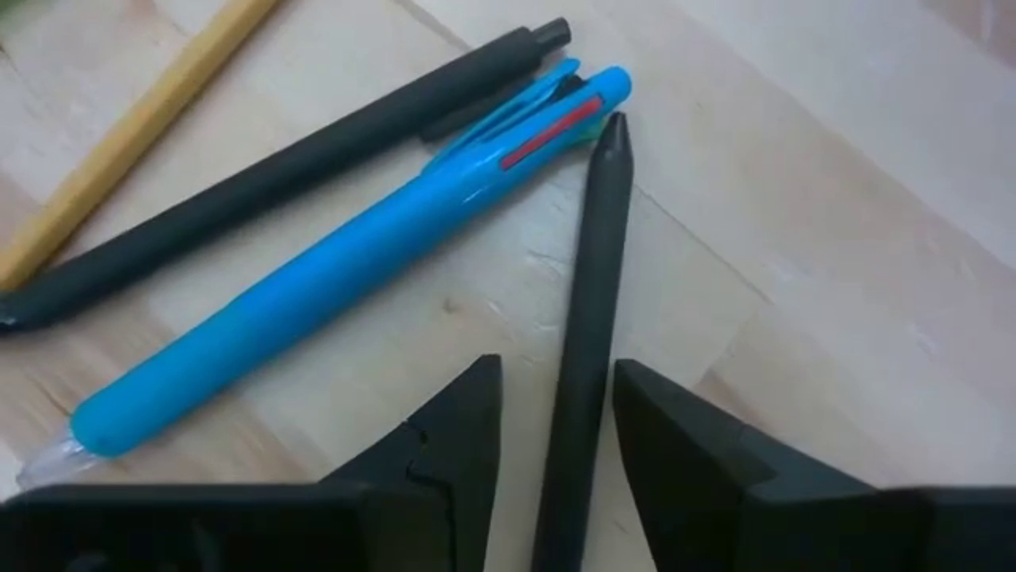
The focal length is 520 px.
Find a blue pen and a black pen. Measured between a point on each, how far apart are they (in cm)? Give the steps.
Blue pen: pixel (351, 272), depth ~ 10.3 cm
Black pen: pixel (596, 239), depth ~ 11.0 cm
Difference across the image ~ 5.0 cm
Depth difference = 11.0 - 10.3 = 0.7 cm
Total distance = sqrt(difference across the image**2 + depth difference**2) = sqrt(5.0**2 + 0.7**2) = 5.0 cm
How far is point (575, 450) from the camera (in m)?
0.103
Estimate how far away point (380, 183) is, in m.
0.117
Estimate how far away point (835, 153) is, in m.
0.120
